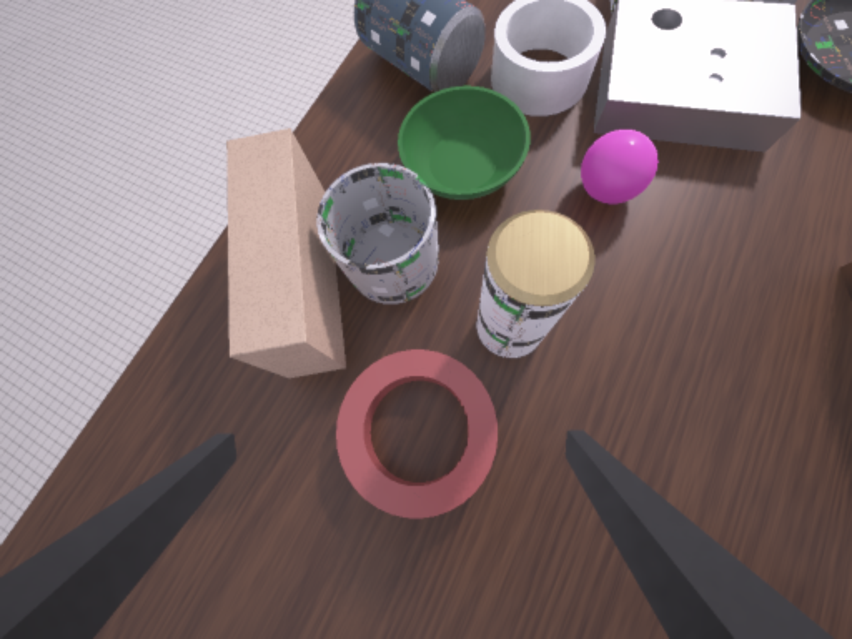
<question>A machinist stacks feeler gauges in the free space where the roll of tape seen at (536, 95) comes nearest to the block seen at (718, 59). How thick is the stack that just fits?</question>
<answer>11 millimeters.</answer>
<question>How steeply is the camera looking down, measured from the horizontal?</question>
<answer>72 deg.</answer>
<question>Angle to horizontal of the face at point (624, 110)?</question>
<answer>89 deg.</answer>
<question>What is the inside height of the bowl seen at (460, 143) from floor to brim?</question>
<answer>30 millimeters.</answer>
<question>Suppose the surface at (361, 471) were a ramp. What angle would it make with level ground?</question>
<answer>0 deg.</answer>
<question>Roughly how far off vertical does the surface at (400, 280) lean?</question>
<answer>1 deg.</answer>
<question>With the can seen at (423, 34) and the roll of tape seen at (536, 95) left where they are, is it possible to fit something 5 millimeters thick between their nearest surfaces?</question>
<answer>Yes.</answer>
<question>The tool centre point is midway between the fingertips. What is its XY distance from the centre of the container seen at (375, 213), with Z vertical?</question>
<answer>157 millimeters.</answer>
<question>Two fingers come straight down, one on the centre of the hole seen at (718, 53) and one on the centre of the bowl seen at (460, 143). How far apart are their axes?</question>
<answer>230 millimeters.</answer>
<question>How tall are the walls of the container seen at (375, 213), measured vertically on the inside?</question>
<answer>74 millimeters.</answer>
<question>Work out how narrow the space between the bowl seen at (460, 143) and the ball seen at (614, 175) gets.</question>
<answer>46 millimeters.</answer>
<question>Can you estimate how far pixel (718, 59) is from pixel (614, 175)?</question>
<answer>161 millimeters.</answer>
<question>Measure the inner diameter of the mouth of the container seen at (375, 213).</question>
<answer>78 millimeters.</answer>
